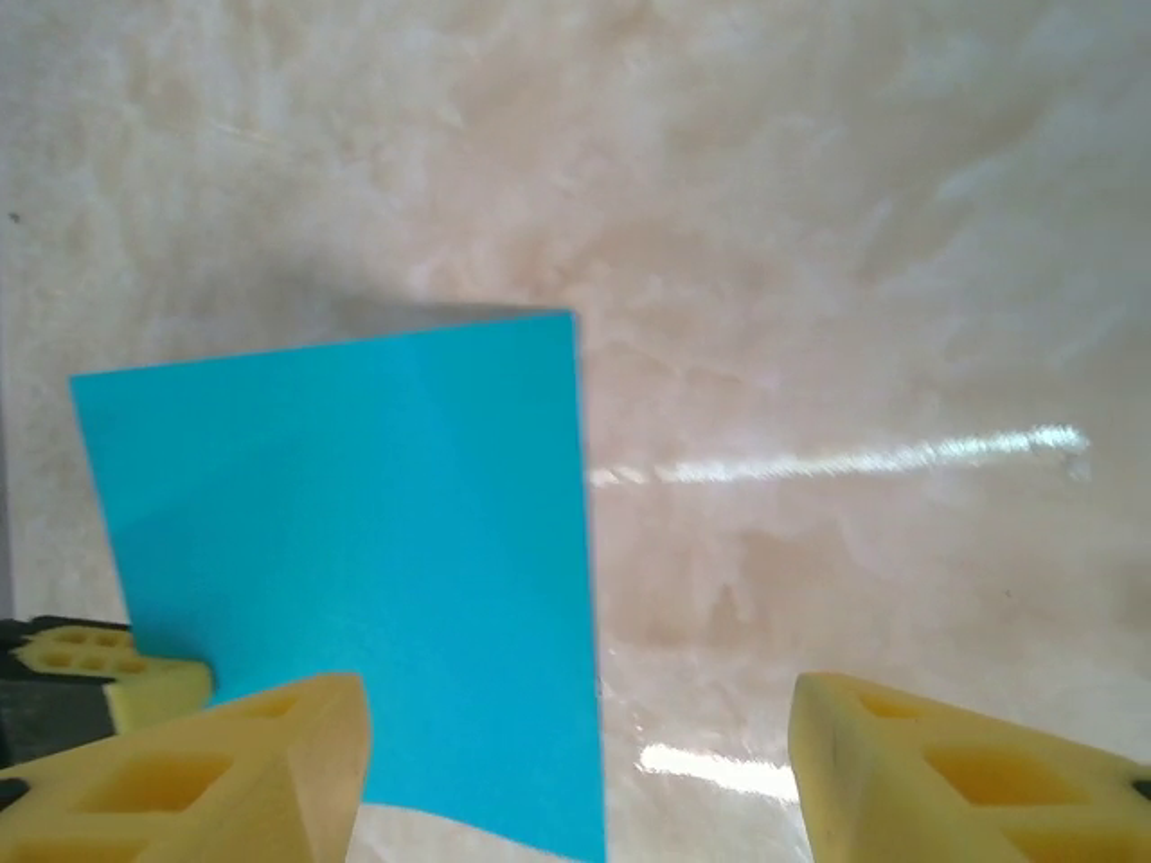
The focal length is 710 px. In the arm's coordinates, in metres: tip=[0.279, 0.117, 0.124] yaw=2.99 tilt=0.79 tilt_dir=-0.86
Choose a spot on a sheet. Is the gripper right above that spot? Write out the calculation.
Sheet: pixel (360, 558)
Where the gripper would land: (844, 583)
Offset right in the image ≈ -0.177 m
Offset up in the image ≈ -0.005 m (measured parallel to the ground, though from here the point appears above the landing spot)
Image right, in the arm's axes = (cos(yaw), sin(yaw)) = (cos(2.99), sin(2.99)) = (-0.989, 0.151)
Image up, in the arm's axes = (-sin(yaw), cos(yaw)) = (-0.151, -0.989)
Move = offset right × image right + offset up × image up = -0.177 × (-0.989, 0.151) + (-0.005) × (-0.151, -0.989) = (0.176, -0.022) m
New position = tip + move = (0.279, 0.117) + (0.176, -0.022) = (0.455, 0.095) m
Length of the move = √(0.176² + (-0.022)²) = 0.177 m
Lined up (within 0.02 m)? 0.177 ≥ 0.02, so no
